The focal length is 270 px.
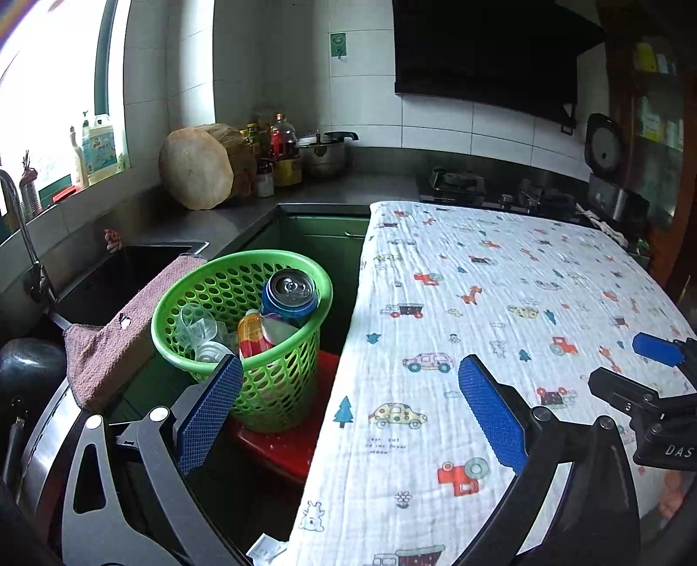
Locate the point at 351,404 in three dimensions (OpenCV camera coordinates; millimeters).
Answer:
(0, 113, 228)

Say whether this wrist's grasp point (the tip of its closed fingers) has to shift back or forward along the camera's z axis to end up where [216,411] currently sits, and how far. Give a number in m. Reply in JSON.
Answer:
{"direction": "back", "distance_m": 0.050}

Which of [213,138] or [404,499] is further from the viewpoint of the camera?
[213,138]

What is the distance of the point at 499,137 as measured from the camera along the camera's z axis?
0.98 metres

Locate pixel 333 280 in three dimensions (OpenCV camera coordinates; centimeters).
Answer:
(-6.0, -0.2, 91.8)

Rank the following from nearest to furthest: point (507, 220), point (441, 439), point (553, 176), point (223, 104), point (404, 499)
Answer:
point (404, 499) < point (441, 439) < point (507, 220) < point (223, 104) < point (553, 176)

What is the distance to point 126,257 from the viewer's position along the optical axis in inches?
23.95

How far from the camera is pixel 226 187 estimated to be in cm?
73.4

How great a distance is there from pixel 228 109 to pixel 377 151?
0.68 m

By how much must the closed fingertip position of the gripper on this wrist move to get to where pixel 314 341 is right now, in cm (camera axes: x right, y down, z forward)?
(-5.0, 4.7, 22.7)

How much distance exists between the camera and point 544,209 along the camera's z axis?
82.1cm

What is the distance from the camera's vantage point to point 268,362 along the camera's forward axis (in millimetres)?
259

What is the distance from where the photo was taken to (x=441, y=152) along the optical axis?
107.7 centimetres

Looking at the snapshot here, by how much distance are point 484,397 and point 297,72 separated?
4.525ft

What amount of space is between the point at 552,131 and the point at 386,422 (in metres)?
1.44

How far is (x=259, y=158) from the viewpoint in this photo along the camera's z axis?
840mm

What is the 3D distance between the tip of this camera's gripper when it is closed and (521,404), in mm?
84

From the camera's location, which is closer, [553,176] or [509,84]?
[509,84]

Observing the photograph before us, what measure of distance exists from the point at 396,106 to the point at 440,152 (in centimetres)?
29.3

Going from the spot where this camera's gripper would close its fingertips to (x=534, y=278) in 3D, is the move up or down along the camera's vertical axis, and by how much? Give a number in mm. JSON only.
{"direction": "up", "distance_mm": 39}

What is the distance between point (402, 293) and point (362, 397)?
0.17m

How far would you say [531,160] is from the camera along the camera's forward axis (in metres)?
1.00

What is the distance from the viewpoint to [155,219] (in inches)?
30.60

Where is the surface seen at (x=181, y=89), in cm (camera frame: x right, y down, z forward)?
(-66.4, -74.6, 68.5)

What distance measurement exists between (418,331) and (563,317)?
0.23 metres

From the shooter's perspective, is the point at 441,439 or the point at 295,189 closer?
the point at 441,439

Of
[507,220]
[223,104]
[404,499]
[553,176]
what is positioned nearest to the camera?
[404,499]
